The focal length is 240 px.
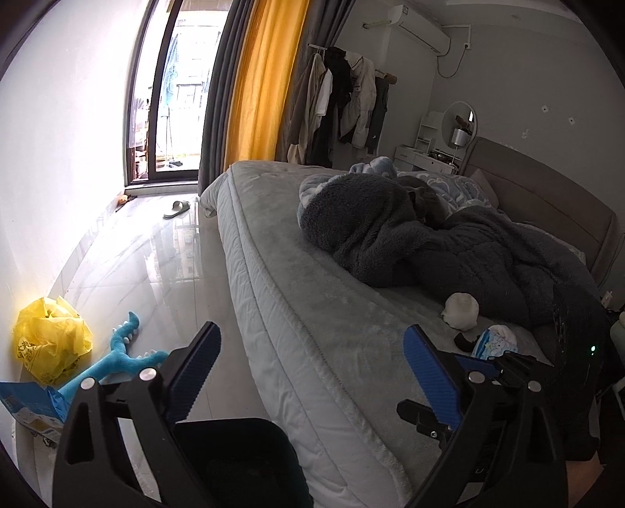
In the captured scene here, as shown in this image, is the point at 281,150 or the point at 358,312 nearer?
the point at 358,312

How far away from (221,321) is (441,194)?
0.99 meters

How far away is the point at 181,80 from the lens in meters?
1.38

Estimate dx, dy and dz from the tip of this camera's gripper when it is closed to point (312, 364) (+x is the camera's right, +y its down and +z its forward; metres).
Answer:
(0.003, 0.095, 0.147)

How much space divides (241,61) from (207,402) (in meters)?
1.96

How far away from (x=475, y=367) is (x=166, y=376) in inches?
9.10

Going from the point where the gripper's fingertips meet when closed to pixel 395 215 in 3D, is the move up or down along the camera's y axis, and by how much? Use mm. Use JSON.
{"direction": "up", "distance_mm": 115}

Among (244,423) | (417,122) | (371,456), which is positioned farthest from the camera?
(417,122)

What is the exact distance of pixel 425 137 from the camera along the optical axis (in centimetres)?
220.8

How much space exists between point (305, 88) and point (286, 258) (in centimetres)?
153.1

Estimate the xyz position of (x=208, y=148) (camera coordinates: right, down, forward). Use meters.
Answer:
(-0.764, -0.825, 1.535)

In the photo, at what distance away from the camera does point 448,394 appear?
64 mm

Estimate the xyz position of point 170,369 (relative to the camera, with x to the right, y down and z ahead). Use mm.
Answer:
(-52, 41, 71)

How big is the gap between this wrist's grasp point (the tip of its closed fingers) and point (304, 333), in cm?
19.0

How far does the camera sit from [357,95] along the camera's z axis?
1606 mm

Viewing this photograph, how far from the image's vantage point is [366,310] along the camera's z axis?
0.35 metres

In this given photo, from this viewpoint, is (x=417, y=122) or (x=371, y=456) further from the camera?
(x=417, y=122)

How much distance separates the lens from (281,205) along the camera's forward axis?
2.106 feet

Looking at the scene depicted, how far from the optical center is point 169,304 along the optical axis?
81.6 cm

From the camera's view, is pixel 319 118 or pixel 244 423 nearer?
pixel 244 423

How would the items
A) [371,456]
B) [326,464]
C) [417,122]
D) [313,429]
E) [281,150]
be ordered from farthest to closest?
[417,122], [281,150], [313,429], [326,464], [371,456]

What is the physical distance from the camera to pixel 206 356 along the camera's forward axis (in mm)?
90

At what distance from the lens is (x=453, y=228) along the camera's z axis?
557mm

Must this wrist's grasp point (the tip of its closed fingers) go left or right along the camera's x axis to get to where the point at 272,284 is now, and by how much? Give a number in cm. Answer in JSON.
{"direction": "left", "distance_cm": 6.4}

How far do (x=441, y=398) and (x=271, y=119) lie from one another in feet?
6.49

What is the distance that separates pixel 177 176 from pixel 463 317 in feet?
7.53

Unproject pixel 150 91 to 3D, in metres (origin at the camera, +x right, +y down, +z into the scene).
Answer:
(-1.349, -1.417, 1.306)
